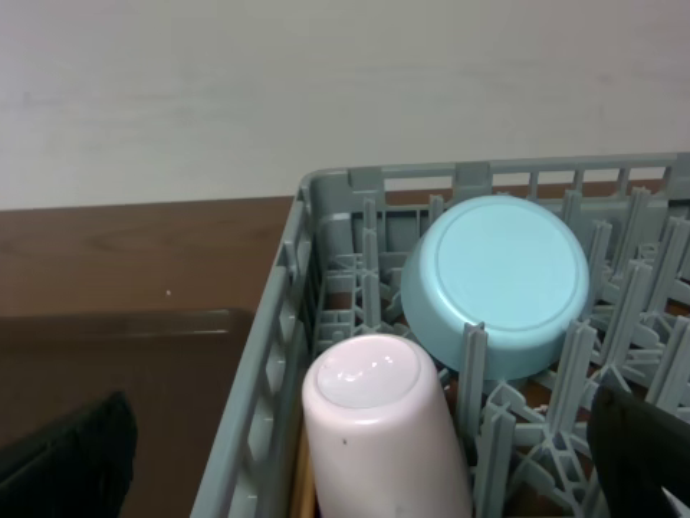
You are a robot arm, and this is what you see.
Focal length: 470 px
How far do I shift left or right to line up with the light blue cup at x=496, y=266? Something like 0.082 metres to the right.
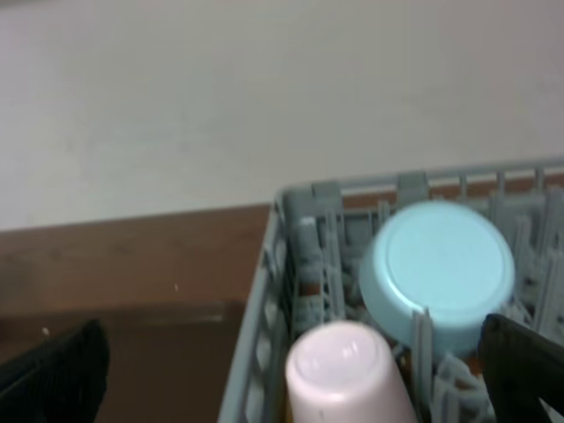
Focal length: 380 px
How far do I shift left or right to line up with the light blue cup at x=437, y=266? Something like 0.107 metres to the right.
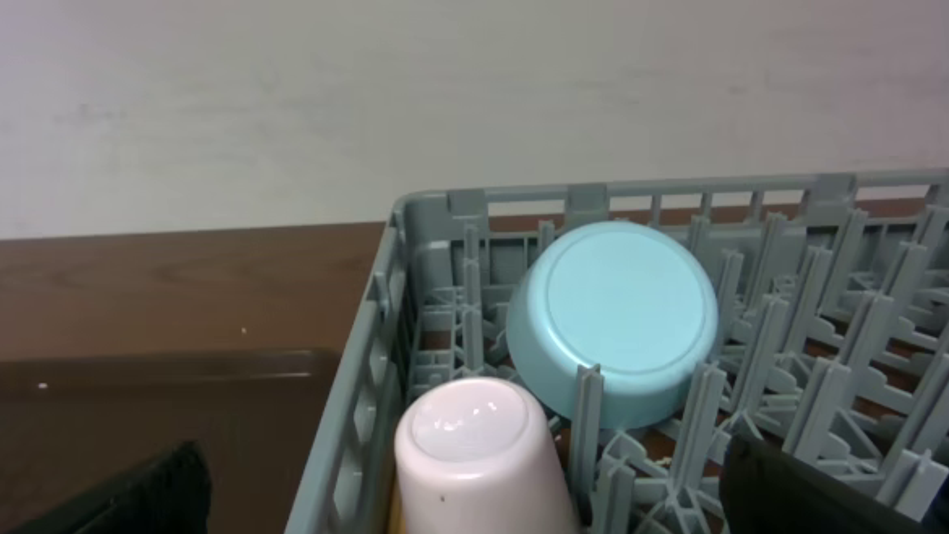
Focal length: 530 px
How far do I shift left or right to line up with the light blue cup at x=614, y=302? Something like 0.081 metres to the right.
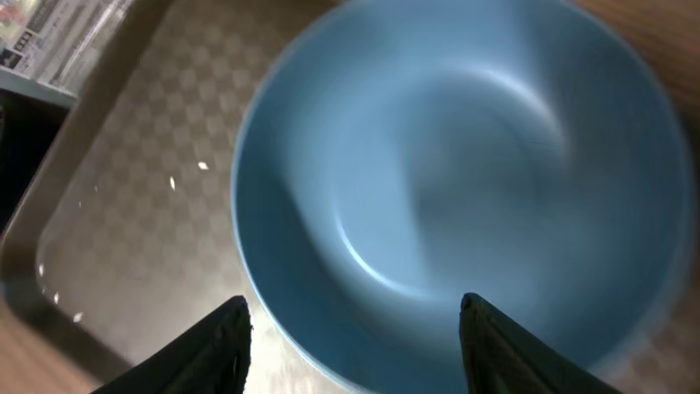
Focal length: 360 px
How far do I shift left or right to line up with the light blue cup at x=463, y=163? Something like 0.067 metres to the right.
